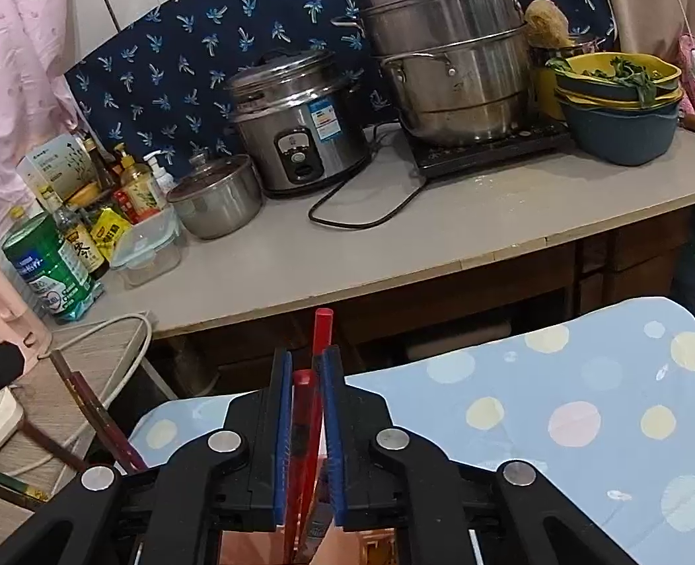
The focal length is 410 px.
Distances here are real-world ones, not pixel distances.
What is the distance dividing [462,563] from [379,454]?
0.03m

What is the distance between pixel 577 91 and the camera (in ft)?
1.68

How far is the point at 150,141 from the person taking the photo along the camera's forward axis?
3.375 ft

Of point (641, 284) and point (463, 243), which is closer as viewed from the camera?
point (463, 243)

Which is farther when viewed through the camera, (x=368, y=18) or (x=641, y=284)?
(x=641, y=284)

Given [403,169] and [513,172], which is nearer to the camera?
[513,172]

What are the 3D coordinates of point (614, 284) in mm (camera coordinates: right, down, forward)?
(504, 11, 653)

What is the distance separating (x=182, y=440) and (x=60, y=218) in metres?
0.60

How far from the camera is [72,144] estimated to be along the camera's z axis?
0.91 m

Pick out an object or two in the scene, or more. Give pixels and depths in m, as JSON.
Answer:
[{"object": "spotty blue cloth", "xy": [600, 412], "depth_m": 0.296}]

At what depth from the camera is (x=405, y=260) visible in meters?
0.52

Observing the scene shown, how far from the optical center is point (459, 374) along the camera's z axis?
39.4 cm

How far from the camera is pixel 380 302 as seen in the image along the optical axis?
0.65m

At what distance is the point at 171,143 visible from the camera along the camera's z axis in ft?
3.41

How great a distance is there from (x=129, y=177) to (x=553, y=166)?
35.80 inches

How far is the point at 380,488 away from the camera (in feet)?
0.23

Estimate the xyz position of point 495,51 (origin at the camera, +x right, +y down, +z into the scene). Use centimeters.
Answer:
(23.7, -34.9, 52.9)

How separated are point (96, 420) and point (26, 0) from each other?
112.3 cm
